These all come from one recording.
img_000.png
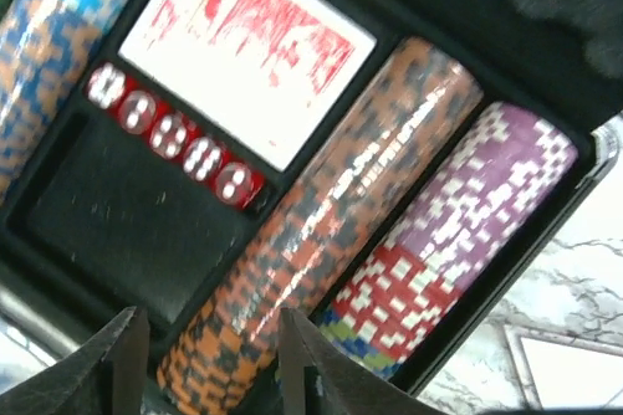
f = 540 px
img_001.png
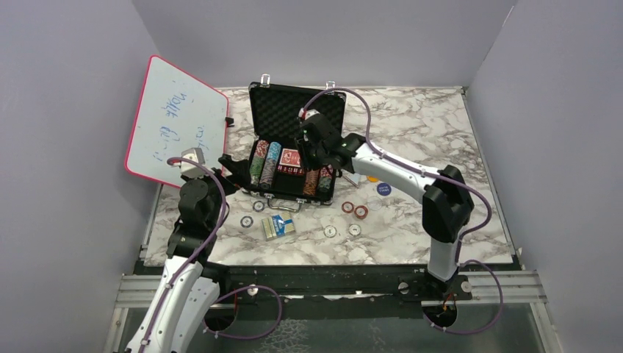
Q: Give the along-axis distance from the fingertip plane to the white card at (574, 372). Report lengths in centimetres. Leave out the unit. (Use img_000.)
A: 3.4
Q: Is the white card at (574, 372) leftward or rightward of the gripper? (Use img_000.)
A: right
